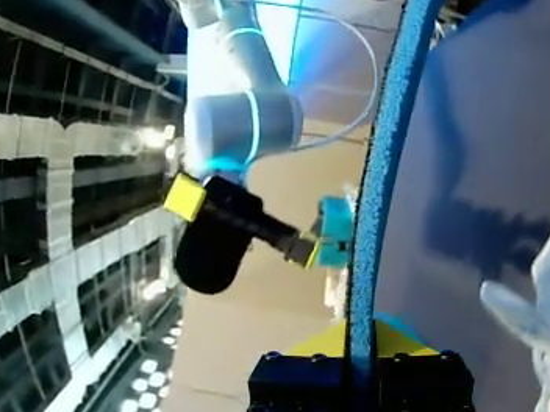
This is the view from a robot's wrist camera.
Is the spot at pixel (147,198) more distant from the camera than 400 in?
nope
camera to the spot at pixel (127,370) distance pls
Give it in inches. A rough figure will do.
217 in
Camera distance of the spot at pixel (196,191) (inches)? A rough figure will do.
12 in
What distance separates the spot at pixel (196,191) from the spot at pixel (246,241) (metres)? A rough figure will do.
0.07 m
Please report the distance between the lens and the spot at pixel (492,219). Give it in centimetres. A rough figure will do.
37 cm
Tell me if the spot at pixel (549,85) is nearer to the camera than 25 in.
yep
